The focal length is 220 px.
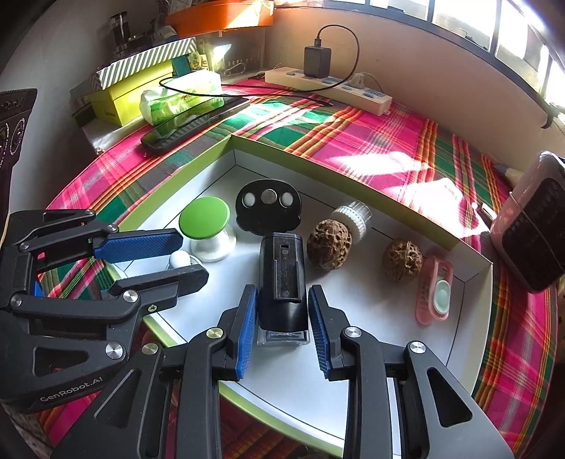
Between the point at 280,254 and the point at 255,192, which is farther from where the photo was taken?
the point at 255,192

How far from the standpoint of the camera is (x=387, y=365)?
6.4 cm

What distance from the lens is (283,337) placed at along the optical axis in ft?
0.332

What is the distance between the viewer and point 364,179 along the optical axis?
19.4 cm

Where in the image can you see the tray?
[469, 282]

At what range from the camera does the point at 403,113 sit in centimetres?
31.9

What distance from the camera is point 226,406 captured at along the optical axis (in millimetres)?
94

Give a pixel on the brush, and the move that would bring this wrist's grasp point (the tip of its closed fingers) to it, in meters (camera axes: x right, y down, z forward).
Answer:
(434, 290), offset (0.096, -0.003, -0.020)

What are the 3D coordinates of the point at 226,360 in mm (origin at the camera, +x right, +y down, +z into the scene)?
(-20, 45, 69)

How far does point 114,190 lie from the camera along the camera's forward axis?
0.634 feet

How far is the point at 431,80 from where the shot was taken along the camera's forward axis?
0.884ft

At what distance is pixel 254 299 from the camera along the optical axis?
0.345 feet

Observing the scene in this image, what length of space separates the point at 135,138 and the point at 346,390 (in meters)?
0.394

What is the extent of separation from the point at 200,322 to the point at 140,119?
396mm

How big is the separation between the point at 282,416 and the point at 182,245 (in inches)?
5.25

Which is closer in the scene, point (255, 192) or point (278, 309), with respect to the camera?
point (278, 309)

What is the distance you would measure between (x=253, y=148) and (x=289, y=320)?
13.9 cm

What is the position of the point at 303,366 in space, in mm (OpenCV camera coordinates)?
(13, 74, 108)

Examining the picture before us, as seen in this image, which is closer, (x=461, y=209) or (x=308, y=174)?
(x=308, y=174)

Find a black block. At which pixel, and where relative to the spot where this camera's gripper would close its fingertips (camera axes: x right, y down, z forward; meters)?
(281, 274), offset (-0.001, -0.016, -0.013)
